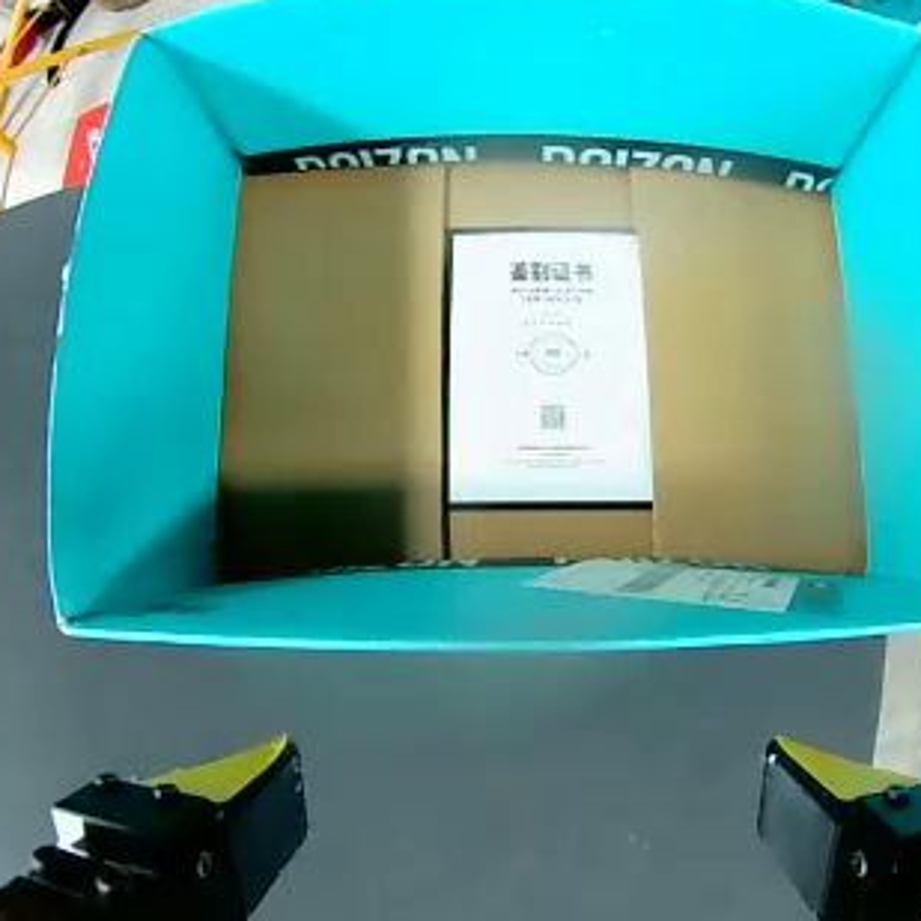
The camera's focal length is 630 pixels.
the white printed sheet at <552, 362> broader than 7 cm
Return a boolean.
True
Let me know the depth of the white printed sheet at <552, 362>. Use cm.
34.8 cm
